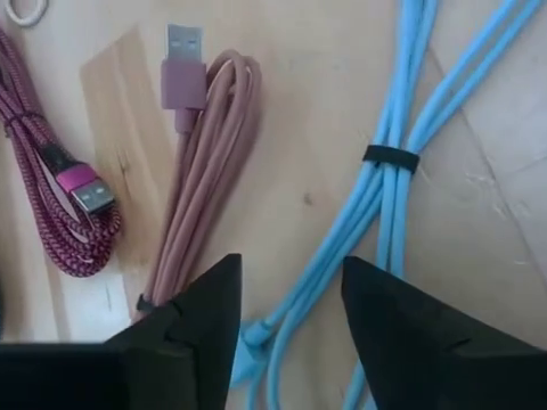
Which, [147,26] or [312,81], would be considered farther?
[147,26]

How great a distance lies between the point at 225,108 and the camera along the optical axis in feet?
0.376

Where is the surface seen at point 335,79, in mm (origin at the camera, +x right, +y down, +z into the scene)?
(17, -35, 104)

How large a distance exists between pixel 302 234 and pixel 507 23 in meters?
0.072

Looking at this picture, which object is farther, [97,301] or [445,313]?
[97,301]

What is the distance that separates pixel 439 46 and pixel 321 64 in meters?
0.030

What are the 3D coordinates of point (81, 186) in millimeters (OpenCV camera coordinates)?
(-73, -7, 138)

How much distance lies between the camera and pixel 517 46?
8.9 centimetres

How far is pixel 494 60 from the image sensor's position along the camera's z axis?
91 mm

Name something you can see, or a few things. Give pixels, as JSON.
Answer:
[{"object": "magenta cable", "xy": [42, 199]}, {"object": "light blue cable", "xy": [385, 187]}, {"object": "dusty pink cable", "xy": [202, 171]}]

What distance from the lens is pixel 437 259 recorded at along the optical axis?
0.092 metres

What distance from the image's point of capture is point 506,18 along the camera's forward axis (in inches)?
3.58

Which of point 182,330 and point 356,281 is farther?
point 356,281

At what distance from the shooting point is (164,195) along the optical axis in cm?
12.8

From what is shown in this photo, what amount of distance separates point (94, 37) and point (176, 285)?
0.110 meters

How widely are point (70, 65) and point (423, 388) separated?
171 millimetres

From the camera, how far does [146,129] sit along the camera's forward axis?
0.134 metres

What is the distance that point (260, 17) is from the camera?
115mm
